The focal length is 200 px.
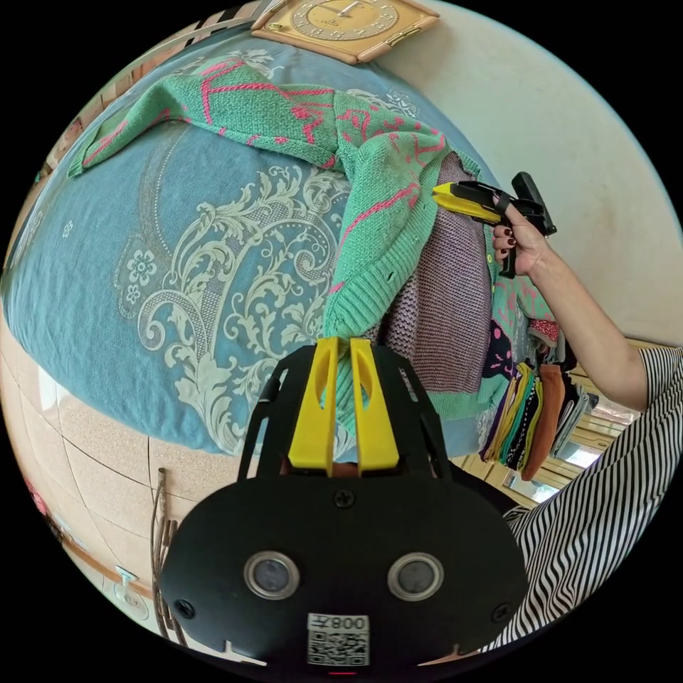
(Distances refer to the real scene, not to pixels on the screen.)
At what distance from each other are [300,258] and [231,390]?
0.509ft

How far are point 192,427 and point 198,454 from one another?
25.16 inches

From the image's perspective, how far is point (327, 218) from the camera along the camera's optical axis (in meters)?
0.207

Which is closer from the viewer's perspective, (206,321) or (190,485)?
(206,321)

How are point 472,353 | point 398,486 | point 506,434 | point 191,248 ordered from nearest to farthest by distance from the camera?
point 398,486, point 191,248, point 472,353, point 506,434

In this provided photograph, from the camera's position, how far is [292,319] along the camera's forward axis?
0.205 m

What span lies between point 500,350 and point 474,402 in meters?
0.139

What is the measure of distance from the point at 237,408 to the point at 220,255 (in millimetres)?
154

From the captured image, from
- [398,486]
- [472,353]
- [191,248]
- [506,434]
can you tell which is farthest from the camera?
[506,434]

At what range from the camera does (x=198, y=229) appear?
0.476 ft

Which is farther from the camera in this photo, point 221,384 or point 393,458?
point 221,384

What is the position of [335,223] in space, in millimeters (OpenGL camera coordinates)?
(-9, 146, -212)

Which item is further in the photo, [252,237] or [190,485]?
[190,485]

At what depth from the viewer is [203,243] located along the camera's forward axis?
150mm

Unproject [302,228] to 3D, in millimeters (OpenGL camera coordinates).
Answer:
(-45, 129, -195)

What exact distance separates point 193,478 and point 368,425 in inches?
36.00

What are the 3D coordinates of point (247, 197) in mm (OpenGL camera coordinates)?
(-101, 156, -161)

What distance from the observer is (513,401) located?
53.0 cm

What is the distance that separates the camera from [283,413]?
76 mm

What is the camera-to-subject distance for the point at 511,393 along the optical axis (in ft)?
1.774

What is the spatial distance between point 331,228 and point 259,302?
0.394 feet

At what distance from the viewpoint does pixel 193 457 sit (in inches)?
21.60

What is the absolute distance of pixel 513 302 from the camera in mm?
443
